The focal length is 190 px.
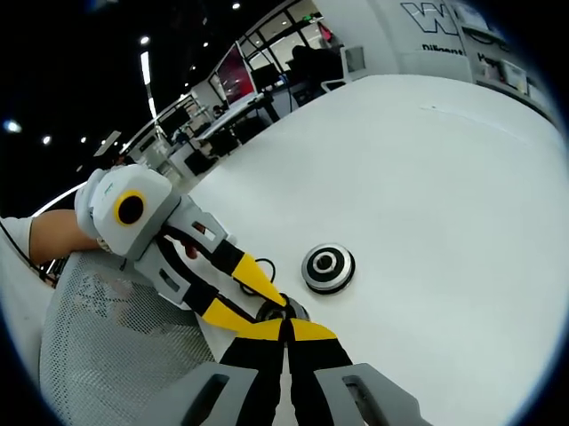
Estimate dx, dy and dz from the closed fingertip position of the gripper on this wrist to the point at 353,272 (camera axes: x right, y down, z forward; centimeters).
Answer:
(4.9, -2.5, 1.5)

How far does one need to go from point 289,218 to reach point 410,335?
0.592ft

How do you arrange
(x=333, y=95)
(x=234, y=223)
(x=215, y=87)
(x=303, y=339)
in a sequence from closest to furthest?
(x=303, y=339) → (x=234, y=223) → (x=333, y=95) → (x=215, y=87)

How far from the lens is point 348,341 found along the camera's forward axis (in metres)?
0.115

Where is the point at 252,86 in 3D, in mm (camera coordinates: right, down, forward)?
(-113, -464, 493)

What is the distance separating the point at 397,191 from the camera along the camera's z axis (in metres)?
0.181

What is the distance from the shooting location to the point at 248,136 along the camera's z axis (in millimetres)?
2242

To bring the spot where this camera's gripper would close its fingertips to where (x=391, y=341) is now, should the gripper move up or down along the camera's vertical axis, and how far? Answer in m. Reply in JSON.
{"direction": "down", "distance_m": 0.020}

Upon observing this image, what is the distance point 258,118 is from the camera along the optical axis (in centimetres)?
199.1

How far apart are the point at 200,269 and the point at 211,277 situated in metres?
0.032

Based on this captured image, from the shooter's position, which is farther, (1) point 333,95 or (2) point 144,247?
(1) point 333,95

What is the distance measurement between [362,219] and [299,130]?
1.124 ft

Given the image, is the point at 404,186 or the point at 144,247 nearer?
the point at 144,247

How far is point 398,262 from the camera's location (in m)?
0.136

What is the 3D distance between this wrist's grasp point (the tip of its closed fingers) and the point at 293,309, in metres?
0.008

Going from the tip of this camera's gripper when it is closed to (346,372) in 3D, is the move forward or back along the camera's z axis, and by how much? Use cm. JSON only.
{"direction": "back", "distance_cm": 7.5}

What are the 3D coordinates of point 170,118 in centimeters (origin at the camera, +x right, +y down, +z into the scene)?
(-199.0, -183.7, 237.2)

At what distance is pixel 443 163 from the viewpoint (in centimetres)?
17.2

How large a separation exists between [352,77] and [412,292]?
1888 millimetres

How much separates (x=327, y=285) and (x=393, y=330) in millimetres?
63

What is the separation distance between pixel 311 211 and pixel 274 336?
162mm

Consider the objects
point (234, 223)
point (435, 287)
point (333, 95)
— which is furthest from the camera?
point (333, 95)

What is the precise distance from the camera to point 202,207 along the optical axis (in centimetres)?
37.6

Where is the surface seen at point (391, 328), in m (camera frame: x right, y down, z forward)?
(0.076, 0.075, 0.106)

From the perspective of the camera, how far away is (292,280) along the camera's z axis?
17.1cm

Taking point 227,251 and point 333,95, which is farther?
point 333,95

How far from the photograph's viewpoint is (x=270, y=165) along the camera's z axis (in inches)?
13.94
